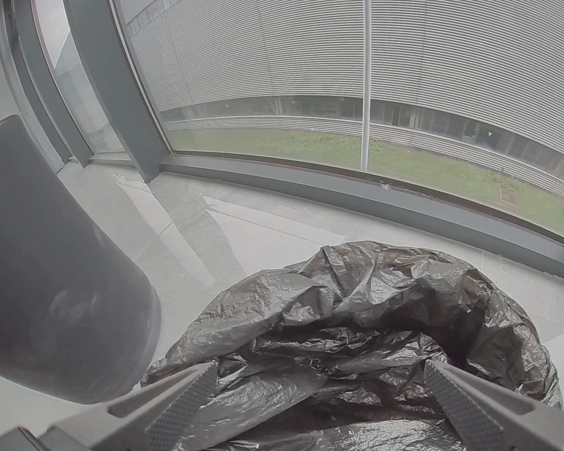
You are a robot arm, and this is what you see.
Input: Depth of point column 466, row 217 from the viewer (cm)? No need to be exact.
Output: 38cm
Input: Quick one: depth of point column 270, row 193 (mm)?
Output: 618mm
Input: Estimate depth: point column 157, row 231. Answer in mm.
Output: 626mm
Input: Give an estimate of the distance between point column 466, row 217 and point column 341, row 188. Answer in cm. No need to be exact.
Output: 30cm
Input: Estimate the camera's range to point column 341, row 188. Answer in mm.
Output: 515mm
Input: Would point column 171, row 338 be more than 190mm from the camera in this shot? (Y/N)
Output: Y
